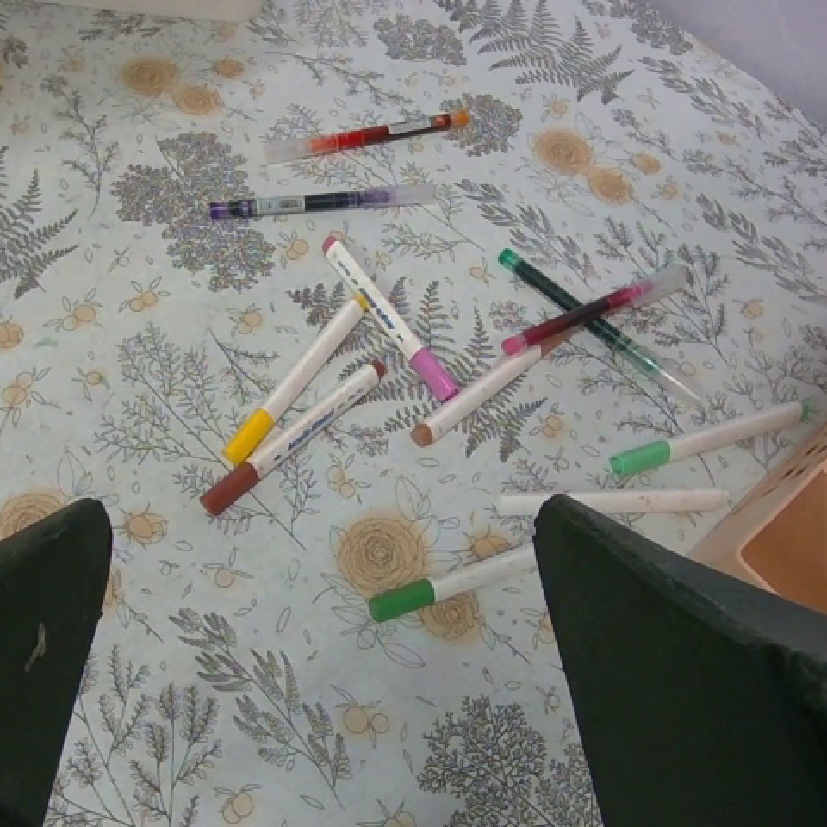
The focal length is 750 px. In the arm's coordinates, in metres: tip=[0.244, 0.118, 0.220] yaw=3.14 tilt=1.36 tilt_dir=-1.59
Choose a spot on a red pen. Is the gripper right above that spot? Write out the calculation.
Red pen: pixel (650, 288)
Where the gripper would land: (296, 684)
Offset right in the picture ≈ 0.208 m
Offset up in the picture ≈ 0.225 m
Picture right, in the arm's axes = (cos(yaw), sin(yaw)) = (cos(3.14), sin(3.14)) = (-1.000, 0.002)
Picture up, in the arm's axes = (-sin(yaw), cos(yaw)) = (-0.002, -1.000)
Move = offset right * picture right + offset up * picture up = 0.208 * (-1.000, 0.002) + 0.225 * (-0.002, -1.000) = (-0.208, -0.225) m
New position = tip + move = (0.244, 0.118) + (-0.208, -0.225) = (0.036, -0.107) m
Length of the move = sqrt((-0.208)^2 + (-0.225)^2) = 0.306 m
Lined up (within 0.02 m)? 0.306 >= 0.02, so no
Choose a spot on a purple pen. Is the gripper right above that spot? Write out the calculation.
Purple pen: pixel (386, 197)
Where the gripper would land: (296, 684)
Offset right in the picture ≈ 0.052 m
Offset up in the picture ≈ 0.291 m
Picture right, in the arm's axes = (cos(yaw), sin(yaw)) = (cos(3.14), sin(3.14)) = (-1.000, 0.002)
Picture up, in the arm's axes = (-sin(yaw), cos(yaw)) = (-0.002, -1.000)
Move = offset right * picture right + offset up * picture up = 0.052 * (-1.000, 0.002) + 0.291 * (-0.002, -1.000) = (-0.053, -0.291) m
New position = tip + move = (0.244, 0.118) + (-0.053, -0.291) = (0.191, -0.173) m
Length of the move = sqrt((-0.053)^2 + (-0.291)^2) = 0.296 m
Lined up (within 0.02 m)? 0.296 >= 0.02, so no
